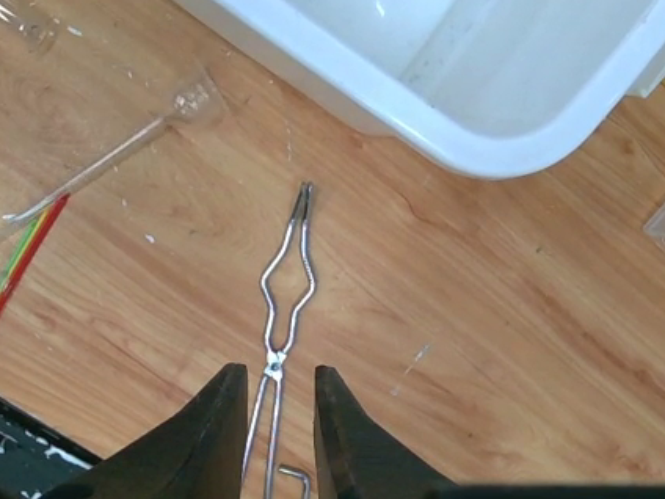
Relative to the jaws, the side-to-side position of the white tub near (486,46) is 0.11 meters to the right.
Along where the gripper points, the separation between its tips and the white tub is 0.26 meters.
